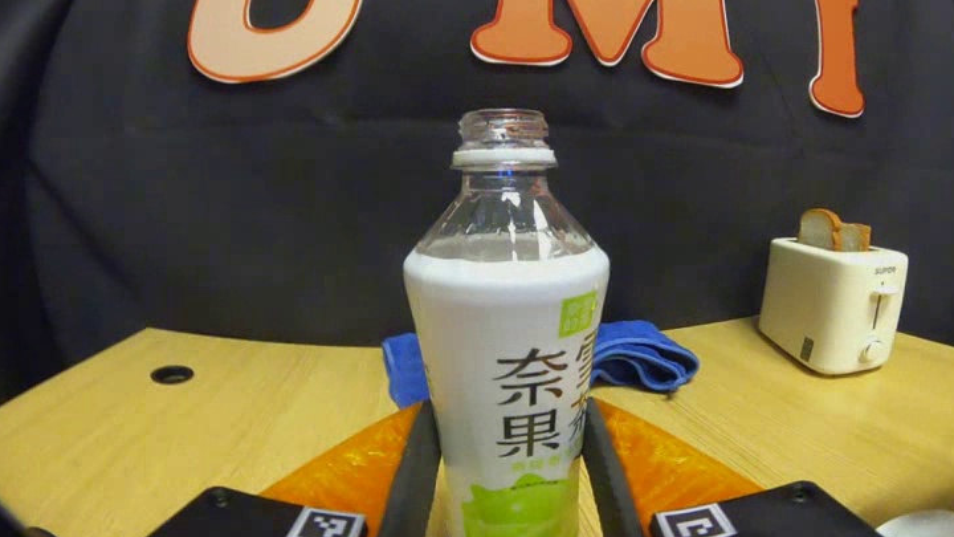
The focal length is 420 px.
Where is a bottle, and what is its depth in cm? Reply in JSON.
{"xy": [509, 269], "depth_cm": 9.7}
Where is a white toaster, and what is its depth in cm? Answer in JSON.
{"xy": [832, 289], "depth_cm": 37.1}
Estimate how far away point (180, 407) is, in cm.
28.6
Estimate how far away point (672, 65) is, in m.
0.484
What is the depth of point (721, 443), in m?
0.285
